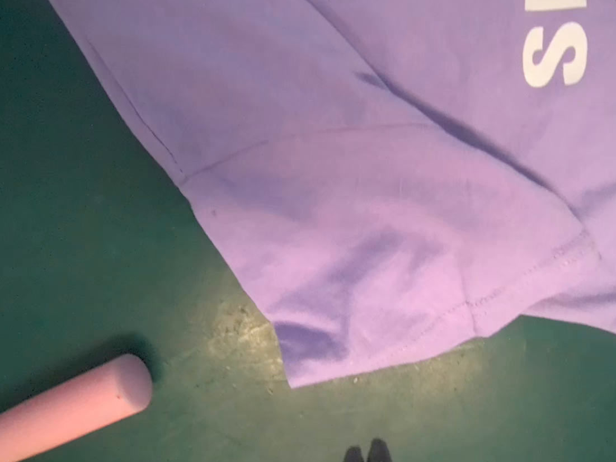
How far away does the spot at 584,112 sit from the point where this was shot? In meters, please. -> 0.172 m
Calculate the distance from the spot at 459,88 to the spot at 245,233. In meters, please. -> 0.121 m
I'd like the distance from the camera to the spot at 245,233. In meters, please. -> 0.186 m
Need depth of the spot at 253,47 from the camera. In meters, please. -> 0.168 m
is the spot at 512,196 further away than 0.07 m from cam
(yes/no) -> yes
